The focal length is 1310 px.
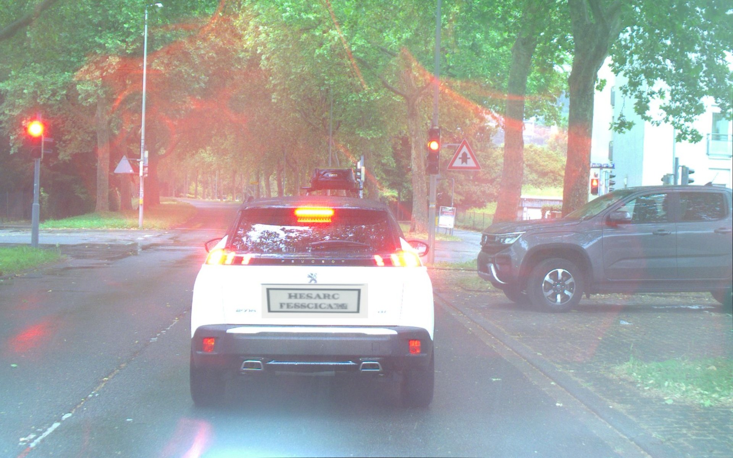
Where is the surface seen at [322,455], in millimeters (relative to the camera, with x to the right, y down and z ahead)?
(-281, 1553, 8841)

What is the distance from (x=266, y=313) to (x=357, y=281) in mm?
660

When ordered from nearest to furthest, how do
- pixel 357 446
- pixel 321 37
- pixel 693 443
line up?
pixel 693 443 < pixel 357 446 < pixel 321 37

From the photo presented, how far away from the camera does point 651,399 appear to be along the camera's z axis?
10.1m

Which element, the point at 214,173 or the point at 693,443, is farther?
the point at 214,173

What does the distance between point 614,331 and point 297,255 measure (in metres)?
7.85

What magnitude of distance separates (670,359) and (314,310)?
5.28 metres

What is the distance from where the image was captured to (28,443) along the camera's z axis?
812 cm

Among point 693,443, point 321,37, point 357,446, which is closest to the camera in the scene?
point 693,443

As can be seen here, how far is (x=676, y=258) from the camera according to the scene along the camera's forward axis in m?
18.3

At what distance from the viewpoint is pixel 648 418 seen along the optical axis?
9.18 metres

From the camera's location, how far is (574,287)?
59.6ft

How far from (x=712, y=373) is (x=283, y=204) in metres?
4.16

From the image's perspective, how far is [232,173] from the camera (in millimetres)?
8954

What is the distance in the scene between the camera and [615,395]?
10.4 metres

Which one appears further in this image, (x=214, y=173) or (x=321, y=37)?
(x=321, y=37)

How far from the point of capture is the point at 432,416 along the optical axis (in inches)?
352

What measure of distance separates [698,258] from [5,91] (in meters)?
52.1

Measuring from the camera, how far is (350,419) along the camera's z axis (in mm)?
8936

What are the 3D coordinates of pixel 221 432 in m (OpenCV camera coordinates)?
(-0.97, 1.41, 8.91)

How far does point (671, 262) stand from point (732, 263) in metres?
0.93

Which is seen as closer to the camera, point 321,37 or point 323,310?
point 323,310

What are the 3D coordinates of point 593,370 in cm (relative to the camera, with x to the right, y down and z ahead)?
(209, 132, 1191)
